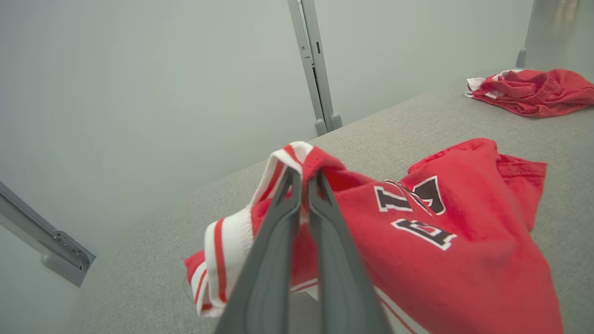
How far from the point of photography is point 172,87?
0.649m

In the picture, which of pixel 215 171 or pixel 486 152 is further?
pixel 215 171

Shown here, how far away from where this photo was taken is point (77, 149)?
63.2 centimetres

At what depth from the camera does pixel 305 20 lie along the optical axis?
68.9 centimetres

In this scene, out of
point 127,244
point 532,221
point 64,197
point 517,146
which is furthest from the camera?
point 64,197

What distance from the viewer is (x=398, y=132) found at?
423mm

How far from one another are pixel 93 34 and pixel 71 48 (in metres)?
0.065

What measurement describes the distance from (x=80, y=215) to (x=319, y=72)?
92.9cm

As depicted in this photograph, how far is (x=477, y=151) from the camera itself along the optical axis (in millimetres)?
249

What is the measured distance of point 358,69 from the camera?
2.695ft

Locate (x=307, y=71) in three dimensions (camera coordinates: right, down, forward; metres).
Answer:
(0.038, -0.301, 0.764)

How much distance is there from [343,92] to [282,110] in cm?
24.2

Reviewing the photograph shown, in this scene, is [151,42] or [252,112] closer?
[151,42]

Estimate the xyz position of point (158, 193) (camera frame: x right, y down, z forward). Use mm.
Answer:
(-479, 114, 777)

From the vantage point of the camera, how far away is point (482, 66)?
100.4cm

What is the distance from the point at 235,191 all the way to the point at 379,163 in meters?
0.253

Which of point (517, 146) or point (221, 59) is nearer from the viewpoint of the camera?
point (517, 146)

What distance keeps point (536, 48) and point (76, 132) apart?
1854mm

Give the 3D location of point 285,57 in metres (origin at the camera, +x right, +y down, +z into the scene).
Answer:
(-0.035, -0.328, 0.719)

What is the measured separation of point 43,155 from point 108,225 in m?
0.296

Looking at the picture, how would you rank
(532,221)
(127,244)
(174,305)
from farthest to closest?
(127,244)
(174,305)
(532,221)

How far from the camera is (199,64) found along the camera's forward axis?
64.7 cm

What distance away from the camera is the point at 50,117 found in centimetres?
57.4
